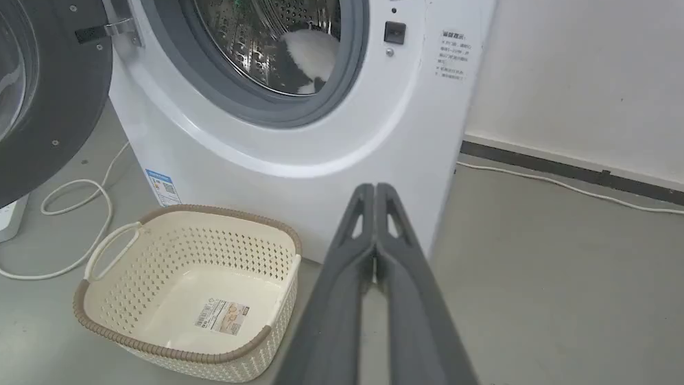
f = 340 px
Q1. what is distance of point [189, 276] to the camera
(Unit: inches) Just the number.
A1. 27.1

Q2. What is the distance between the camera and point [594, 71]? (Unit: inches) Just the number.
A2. 28.0

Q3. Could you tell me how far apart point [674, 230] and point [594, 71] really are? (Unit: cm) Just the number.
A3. 44.9

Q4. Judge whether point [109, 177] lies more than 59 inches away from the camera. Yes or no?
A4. No.

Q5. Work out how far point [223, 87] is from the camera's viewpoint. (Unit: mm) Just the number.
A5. 537

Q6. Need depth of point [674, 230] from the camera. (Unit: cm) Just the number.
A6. 75.3

